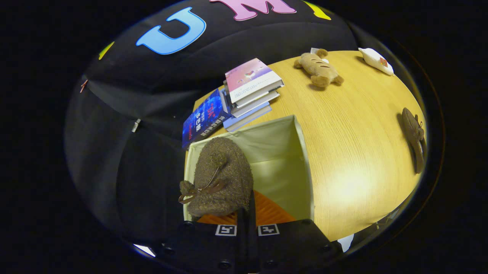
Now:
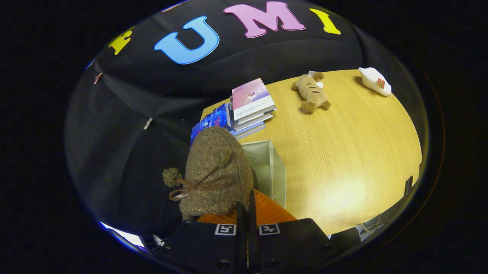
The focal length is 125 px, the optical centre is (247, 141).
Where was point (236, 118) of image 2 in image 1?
[234, 100]
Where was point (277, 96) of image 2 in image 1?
[280, 74]
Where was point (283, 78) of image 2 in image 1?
[282, 59]
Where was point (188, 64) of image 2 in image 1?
[173, 53]
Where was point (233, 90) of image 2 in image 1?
[227, 74]
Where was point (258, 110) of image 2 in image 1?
[261, 88]
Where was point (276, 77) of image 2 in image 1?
[273, 59]
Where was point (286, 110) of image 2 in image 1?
[293, 89]
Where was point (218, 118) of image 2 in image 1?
[212, 106]
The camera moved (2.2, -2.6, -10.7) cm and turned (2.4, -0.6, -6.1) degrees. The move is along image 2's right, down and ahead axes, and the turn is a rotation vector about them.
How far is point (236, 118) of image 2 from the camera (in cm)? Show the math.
Same point in image 1: (234, 100)
Lens distortion: too large to triangulate
Estimated depth: about 44.4 cm
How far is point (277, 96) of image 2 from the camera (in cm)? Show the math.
Same point in image 1: (280, 74)
Lens distortion: too large to triangulate
Estimated depth: about 56.8 cm
